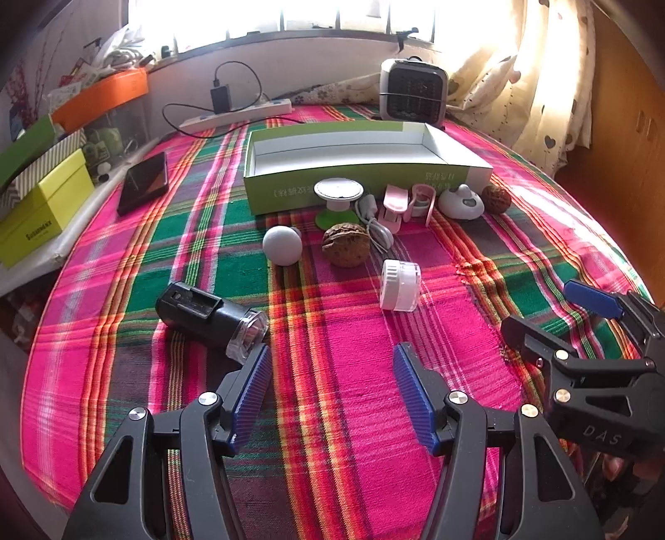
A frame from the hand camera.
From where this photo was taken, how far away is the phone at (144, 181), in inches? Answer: Approx. 10.0 inches
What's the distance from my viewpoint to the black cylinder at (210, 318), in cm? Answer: Approx. 11.5 centimetres
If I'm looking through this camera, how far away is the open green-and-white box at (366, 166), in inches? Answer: Approx. 7.3 inches
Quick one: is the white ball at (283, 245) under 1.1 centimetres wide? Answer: No
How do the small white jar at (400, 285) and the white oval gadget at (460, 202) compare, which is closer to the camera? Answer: The small white jar
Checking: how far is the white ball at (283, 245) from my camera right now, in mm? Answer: Approx. 151 millimetres
